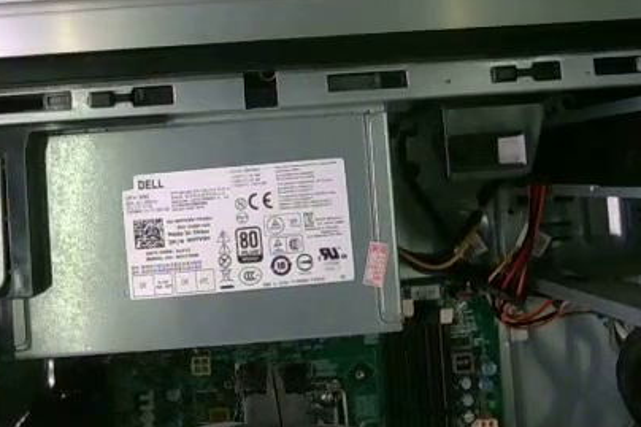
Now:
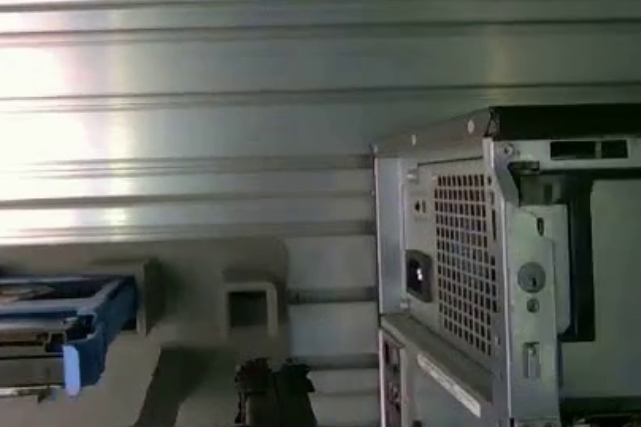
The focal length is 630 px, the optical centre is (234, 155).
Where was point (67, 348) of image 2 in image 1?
out of view
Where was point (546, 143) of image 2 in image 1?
out of view
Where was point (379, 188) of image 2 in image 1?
hidden
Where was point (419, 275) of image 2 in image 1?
hidden
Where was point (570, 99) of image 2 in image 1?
hidden
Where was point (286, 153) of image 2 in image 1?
out of view
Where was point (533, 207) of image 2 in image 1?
out of view
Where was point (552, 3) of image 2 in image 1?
out of view
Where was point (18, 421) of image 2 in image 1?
out of view
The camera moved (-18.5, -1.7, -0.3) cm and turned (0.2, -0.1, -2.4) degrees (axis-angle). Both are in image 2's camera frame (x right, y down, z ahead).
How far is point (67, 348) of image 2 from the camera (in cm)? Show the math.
In image 1: out of view, so can't triangulate
Depth ≈ 20.6 cm
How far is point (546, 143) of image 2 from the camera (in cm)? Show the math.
In image 1: out of view, so can't triangulate
Depth ≈ 20.9 cm
